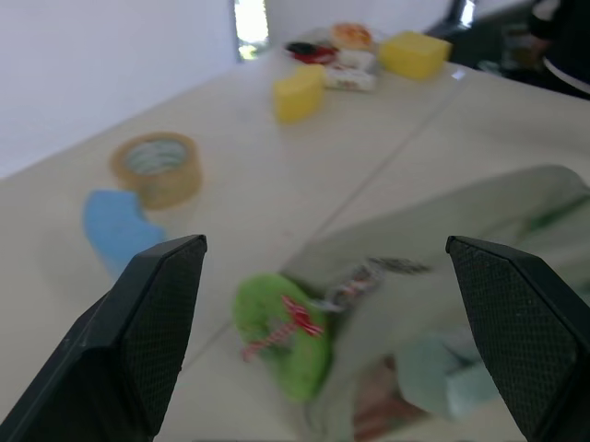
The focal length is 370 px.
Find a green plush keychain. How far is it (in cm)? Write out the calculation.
Location: (281, 327)
Edges: (238, 293), (326, 370)
Apparent size = √((326 - 238)² + (370 - 293)²) = 117 px
Actual size ≈ 7.0 cm
Distance = focal length · actual size / apparent size = 370 · 7.0 / 117 = 22.1 cm
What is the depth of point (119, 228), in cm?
36.0
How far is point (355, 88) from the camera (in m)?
0.654
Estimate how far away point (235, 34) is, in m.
0.961
